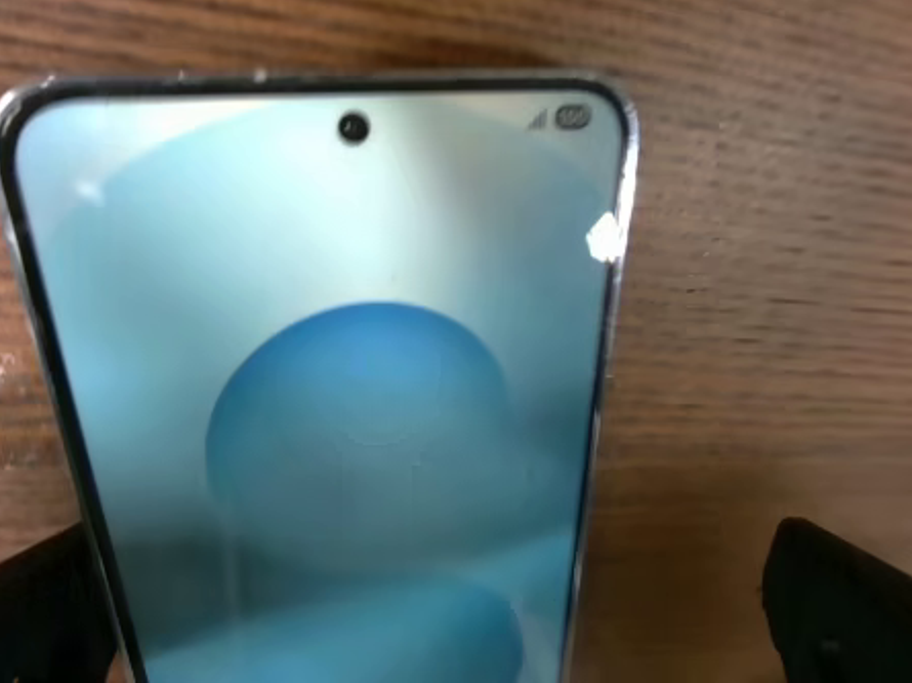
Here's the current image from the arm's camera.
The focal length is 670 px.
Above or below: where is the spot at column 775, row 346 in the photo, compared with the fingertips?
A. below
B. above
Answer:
B
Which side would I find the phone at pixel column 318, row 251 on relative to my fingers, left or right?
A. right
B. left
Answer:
B
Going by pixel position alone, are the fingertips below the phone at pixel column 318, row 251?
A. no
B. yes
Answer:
B
